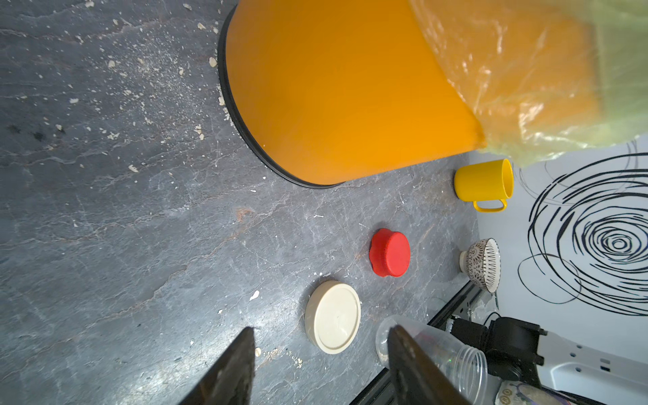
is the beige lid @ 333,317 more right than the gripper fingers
yes

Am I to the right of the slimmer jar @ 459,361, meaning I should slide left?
no

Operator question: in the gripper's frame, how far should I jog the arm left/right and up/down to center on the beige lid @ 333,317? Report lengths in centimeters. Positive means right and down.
1.5, 15.7

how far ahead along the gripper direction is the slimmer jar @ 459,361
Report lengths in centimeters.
10.3

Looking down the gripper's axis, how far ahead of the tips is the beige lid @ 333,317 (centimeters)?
13.0

